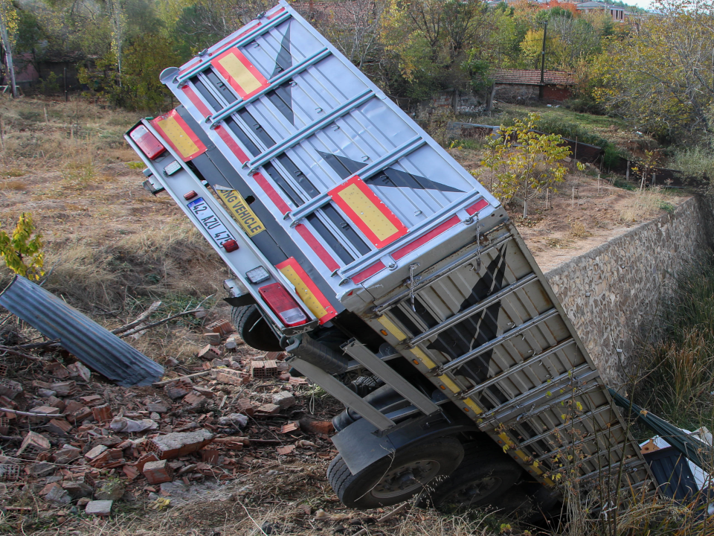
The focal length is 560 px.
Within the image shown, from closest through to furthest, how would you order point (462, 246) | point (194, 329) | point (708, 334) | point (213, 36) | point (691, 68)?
1. point (462, 246)
2. point (194, 329)
3. point (708, 334)
4. point (691, 68)
5. point (213, 36)

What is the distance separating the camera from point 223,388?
624 cm

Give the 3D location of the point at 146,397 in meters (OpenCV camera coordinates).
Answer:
(-2.13, 1.30, 5.69)

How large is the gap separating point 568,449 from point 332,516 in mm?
2021

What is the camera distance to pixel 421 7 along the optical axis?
2709 centimetres

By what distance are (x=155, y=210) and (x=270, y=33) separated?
6.76 meters

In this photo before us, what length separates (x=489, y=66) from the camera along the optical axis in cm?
2708

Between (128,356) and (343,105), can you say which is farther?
(128,356)

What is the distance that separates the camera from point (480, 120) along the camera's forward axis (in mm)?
22630

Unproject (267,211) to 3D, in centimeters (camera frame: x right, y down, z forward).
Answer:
(-65, -41, 409)

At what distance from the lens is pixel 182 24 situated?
1006 inches

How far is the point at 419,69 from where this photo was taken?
25.1 m

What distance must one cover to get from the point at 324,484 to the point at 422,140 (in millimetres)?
3169

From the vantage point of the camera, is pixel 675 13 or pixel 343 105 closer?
pixel 343 105

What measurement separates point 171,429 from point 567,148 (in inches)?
436

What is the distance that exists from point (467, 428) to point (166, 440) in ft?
8.46

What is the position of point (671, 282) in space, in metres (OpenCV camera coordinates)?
(6.75, 0.31, 12.01)

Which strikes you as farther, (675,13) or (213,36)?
(213,36)

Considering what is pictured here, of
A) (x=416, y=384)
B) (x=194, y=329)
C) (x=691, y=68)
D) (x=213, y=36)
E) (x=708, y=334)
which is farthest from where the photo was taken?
(x=213, y=36)

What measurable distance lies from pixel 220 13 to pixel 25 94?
28.5 ft

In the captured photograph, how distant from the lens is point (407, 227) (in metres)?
3.64

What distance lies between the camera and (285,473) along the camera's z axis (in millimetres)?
5043

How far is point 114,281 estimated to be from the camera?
7.64 meters
